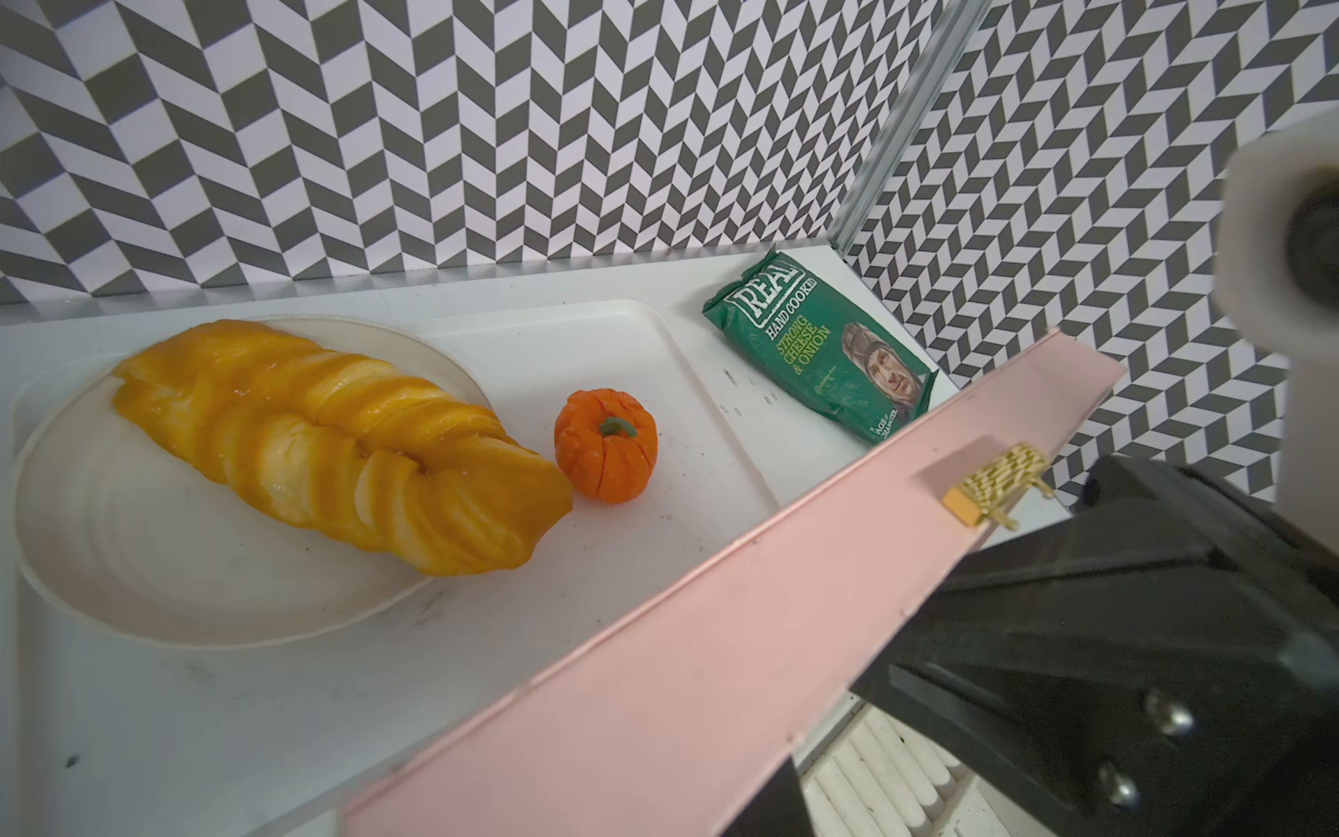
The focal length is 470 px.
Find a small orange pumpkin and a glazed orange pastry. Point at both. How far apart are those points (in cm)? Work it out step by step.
Small orange pumpkin: pixel (608, 446), depth ≈ 31.0 cm
Glazed orange pastry: pixel (326, 443), depth ≈ 23.7 cm
Offset in the image plane ≈ 13.0 cm
Depth offset = 31.0 − 23.7 = 7.3 cm
Straight-line distance = √(offset in the image plane² + depth offset²) = √(13.0² + 7.3²) = 14.9 cm
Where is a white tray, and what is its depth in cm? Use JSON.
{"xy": [687, 377], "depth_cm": 44.1}
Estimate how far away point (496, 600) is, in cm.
27.9
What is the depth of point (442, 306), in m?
0.388
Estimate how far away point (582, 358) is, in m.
0.410
